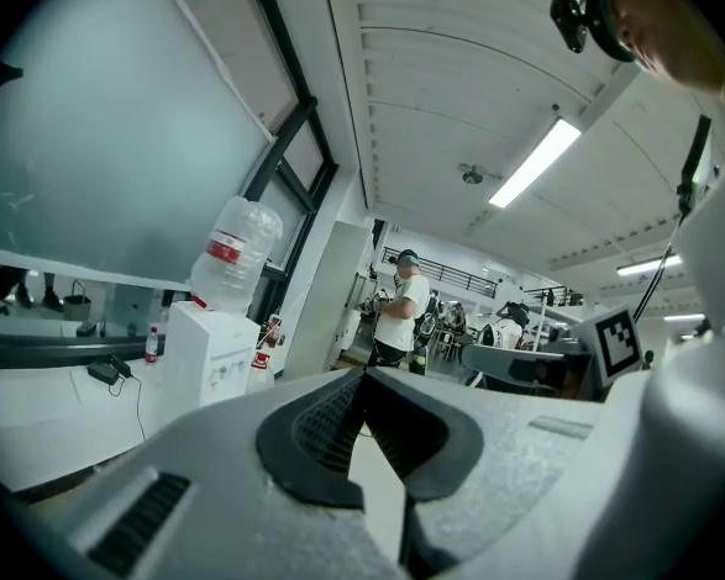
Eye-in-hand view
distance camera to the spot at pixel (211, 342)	21.3 in
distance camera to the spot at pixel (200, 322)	21.5 in
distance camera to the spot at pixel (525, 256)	117.8 in
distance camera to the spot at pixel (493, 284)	166.3 in
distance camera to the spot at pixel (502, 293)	157.6 in
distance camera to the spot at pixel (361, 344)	139.8 in
